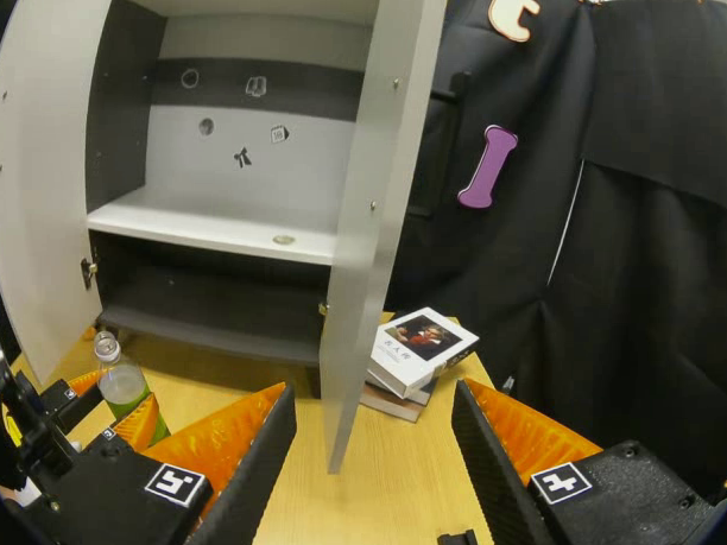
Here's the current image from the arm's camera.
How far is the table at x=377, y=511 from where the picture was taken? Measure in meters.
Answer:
Roughly 0.408 m.
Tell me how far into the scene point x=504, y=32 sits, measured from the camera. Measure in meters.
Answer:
I'd say 0.797 m.
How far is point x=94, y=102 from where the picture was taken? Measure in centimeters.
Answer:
Its depth is about 35.8 cm.
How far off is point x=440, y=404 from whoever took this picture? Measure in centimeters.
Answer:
Depth: 64.9 cm.
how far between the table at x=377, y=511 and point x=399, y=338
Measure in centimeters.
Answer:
That's roughly 37.4 cm.
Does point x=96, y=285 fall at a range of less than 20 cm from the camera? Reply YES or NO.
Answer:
NO
